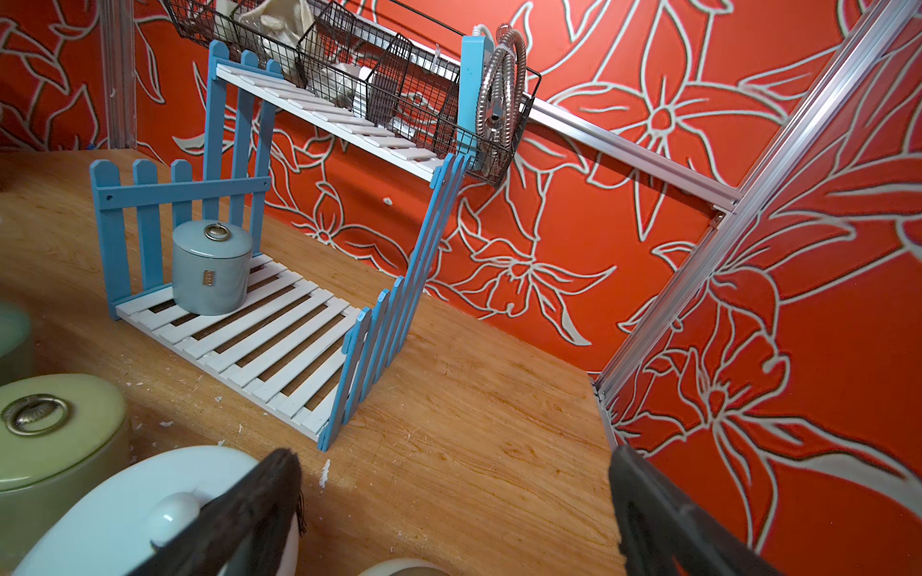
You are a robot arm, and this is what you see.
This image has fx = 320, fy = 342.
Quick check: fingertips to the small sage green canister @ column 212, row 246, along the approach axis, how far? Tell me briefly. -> Around 0.285 m forward.
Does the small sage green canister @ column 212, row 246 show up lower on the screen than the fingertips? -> No.
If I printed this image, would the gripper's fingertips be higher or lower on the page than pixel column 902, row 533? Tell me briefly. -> The gripper's fingertips are higher in the image.
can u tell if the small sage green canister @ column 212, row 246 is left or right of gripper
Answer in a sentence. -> That's left.
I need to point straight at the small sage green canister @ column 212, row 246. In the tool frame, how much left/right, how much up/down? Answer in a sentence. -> Move the gripper 0.279 m left and 0.046 m down.
